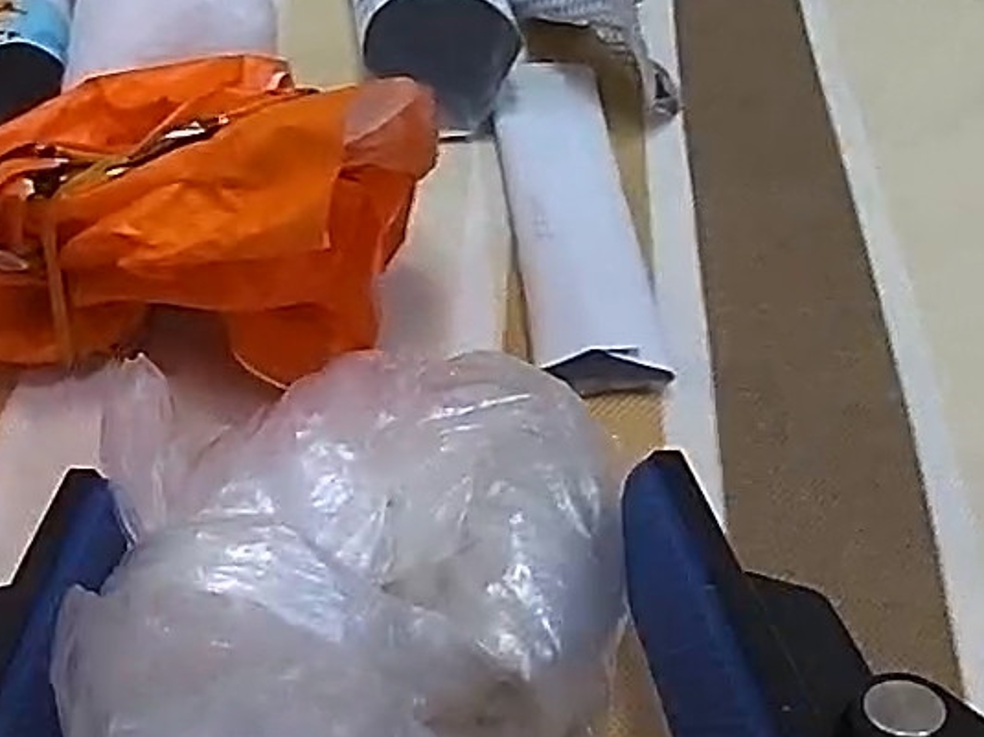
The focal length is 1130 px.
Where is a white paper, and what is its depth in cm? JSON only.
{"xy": [585, 283], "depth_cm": 16.8}
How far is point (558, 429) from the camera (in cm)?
12.2
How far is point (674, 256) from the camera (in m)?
0.184
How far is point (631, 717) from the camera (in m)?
0.122
